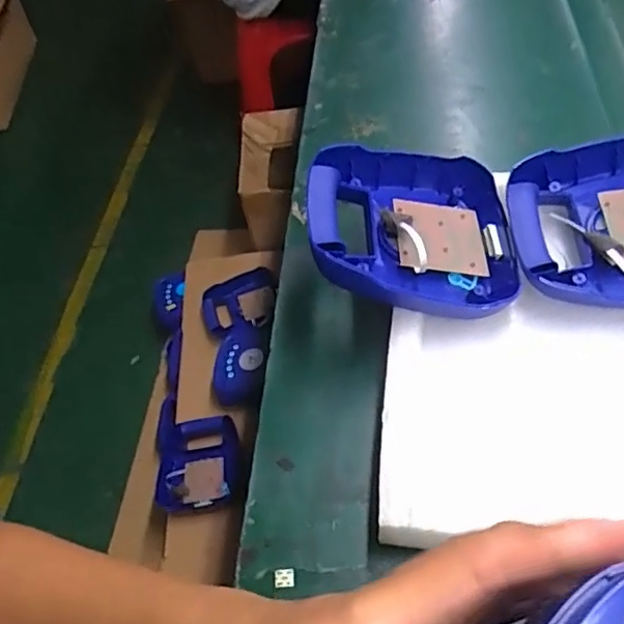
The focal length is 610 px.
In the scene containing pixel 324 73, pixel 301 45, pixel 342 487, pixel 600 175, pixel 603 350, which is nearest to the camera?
pixel 342 487

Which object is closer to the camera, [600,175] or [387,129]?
[600,175]

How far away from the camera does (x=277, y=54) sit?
5.688ft

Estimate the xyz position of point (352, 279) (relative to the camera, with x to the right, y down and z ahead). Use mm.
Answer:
(32, -26, 480)

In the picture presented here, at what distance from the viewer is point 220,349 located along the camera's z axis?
129.1cm

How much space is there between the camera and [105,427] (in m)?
1.430

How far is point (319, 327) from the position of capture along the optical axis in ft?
1.799

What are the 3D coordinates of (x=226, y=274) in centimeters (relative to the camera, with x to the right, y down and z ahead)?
(-19.7, -8.7, 141.2)

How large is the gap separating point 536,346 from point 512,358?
0.023 meters

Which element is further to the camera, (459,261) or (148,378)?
(148,378)

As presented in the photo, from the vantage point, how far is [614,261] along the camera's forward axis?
502mm

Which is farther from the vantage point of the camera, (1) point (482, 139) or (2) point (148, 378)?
(2) point (148, 378)

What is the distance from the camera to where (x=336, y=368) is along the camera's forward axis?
52.5 cm

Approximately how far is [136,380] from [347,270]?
1.112 metres

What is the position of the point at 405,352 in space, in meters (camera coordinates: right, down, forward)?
(0.075, 0.033, 0.488)

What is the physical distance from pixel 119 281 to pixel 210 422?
0.859 metres

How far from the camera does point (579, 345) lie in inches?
20.04

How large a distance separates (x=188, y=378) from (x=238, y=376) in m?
0.136

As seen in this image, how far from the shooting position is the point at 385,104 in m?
0.766

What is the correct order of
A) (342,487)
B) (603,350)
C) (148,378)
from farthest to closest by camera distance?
(148,378) > (603,350) > (342,487)

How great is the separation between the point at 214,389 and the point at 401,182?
0.774 metres

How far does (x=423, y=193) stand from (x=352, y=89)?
10.92 inches

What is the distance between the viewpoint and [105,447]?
1.392m
